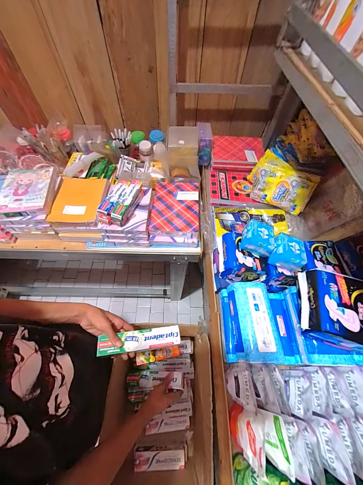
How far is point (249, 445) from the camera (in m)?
0.378
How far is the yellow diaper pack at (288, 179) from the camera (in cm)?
74.8
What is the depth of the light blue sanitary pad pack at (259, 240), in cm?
53.0
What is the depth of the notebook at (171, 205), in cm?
70.7
